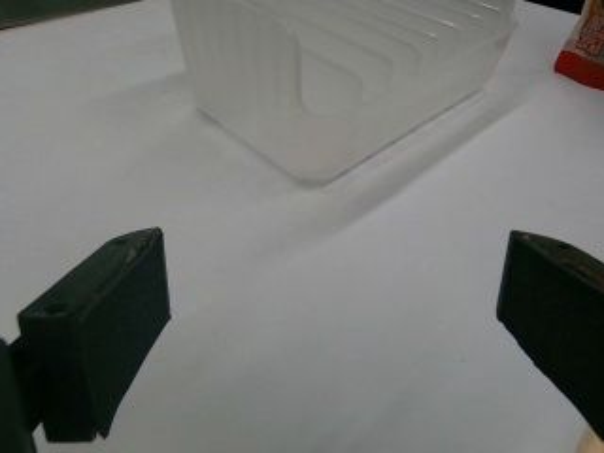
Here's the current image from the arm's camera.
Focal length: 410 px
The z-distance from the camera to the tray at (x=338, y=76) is 12.1 inches.
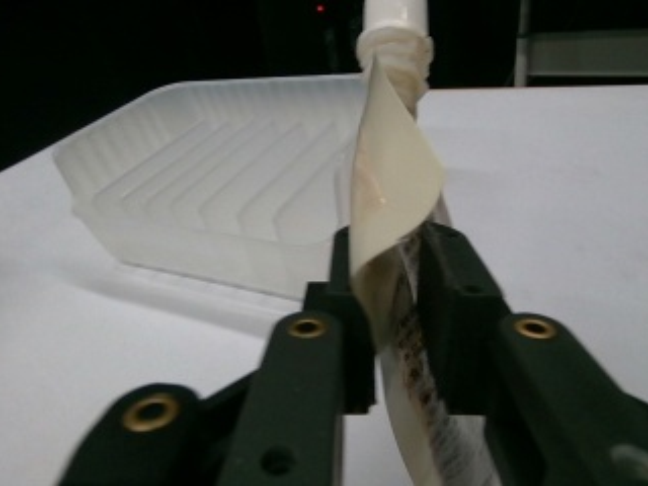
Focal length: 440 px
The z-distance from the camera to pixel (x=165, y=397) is 2.5 inches.
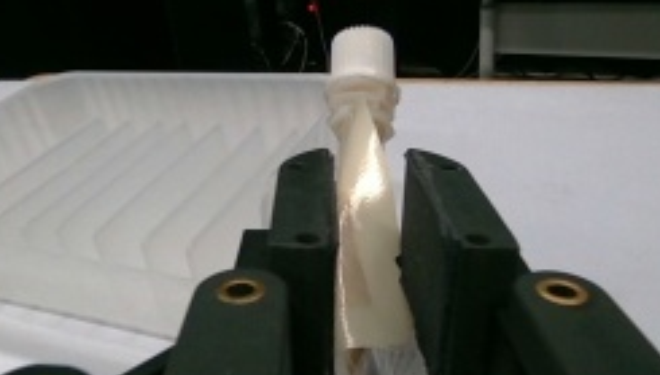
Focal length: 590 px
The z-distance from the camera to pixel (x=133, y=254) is 10.9 inches.
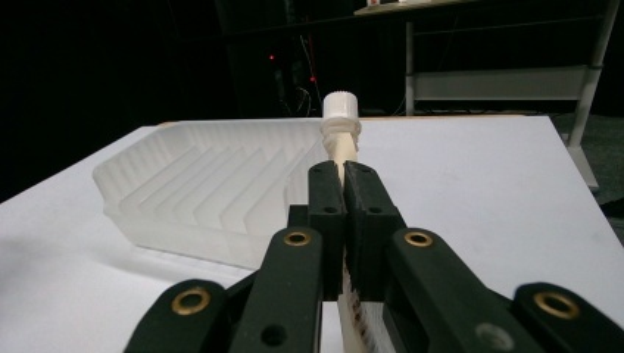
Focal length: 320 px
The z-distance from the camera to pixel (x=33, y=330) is 11.0 inches.
